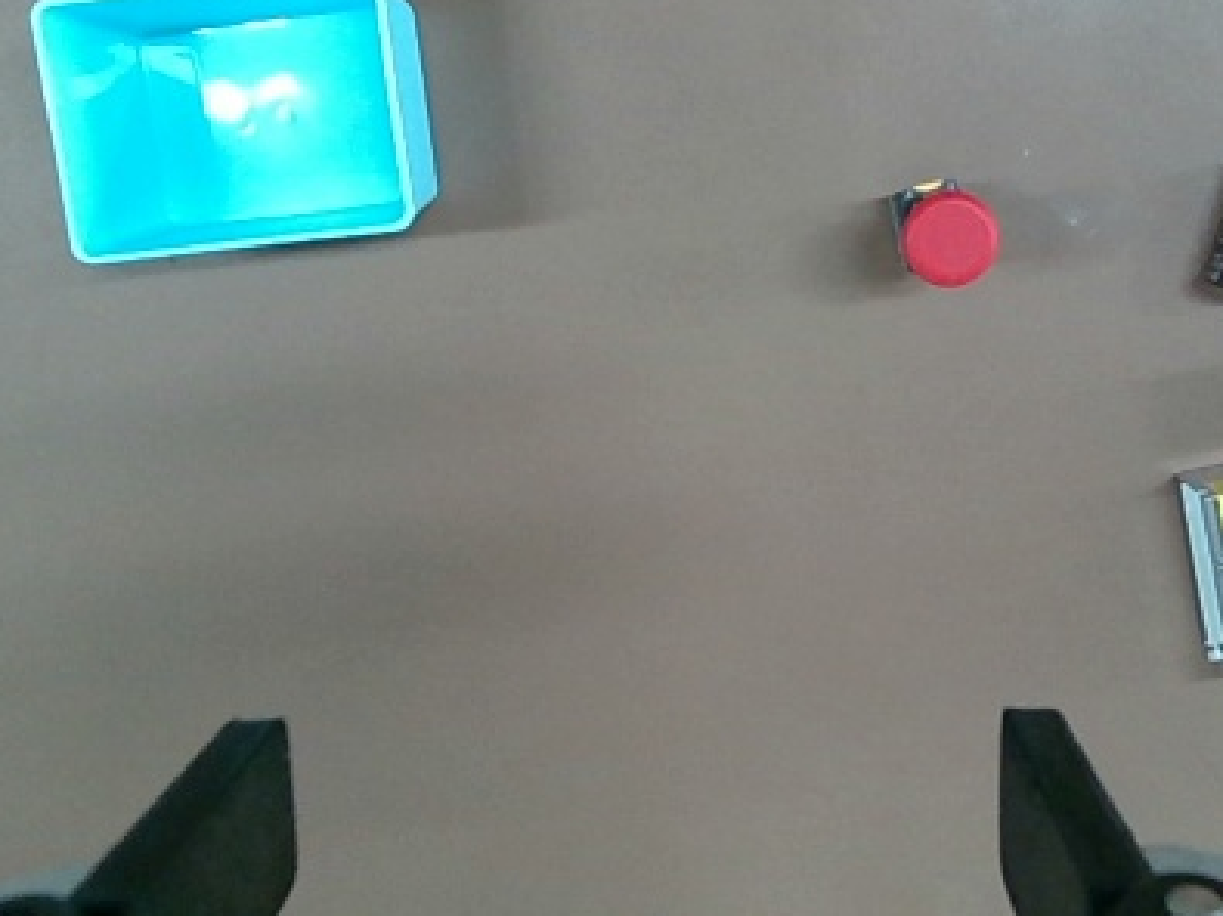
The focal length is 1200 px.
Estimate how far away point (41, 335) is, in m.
0.569
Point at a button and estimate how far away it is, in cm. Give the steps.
Location: (945, 236)
Opposite edges: (937, 180), (957, 287)
Apparent size = √((957 - 937)² + (287 - 180)²) = 109 px
Physical size ≈ 4.5 cm
Depth = focal length · physical size / apparent size = 1200 · 4.5 / 109 = 49.5 cm
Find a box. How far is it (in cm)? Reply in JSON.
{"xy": [233, 106], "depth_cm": 55.4}
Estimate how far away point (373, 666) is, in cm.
59.0
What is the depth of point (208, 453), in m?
0.576
